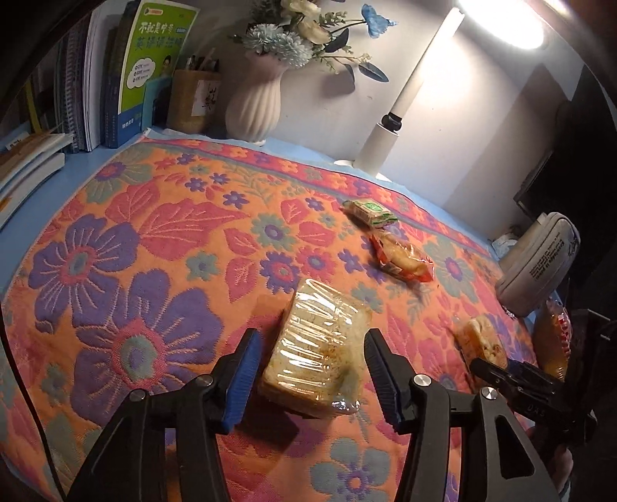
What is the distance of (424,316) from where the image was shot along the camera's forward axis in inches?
9.19

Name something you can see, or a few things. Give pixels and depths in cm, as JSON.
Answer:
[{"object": "wrapped toast pack", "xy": [315, 347], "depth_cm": 12.6}, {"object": "flowered cloth", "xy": [115, 246], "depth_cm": 14.6}]

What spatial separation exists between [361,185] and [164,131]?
360mm

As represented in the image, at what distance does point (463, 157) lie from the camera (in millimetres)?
431

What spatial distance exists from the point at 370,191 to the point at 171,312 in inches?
12.41

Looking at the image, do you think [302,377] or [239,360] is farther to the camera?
[302,377]

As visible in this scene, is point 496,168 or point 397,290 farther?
point 496,168

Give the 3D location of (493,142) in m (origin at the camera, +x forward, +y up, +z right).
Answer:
(0.381, 0.317, 0.446)

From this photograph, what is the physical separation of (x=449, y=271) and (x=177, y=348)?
1.172 feet

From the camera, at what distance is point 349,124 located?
1.349ft

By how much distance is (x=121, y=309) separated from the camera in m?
0.123

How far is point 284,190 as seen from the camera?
287 millimetres

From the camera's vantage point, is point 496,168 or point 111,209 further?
point 496,168

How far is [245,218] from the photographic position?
0.746 feet

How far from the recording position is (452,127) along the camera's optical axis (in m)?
0.382

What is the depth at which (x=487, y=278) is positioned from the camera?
1.217 feet

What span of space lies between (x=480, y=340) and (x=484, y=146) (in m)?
0.490

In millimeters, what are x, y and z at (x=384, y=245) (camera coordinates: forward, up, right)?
(252, 31, 82)
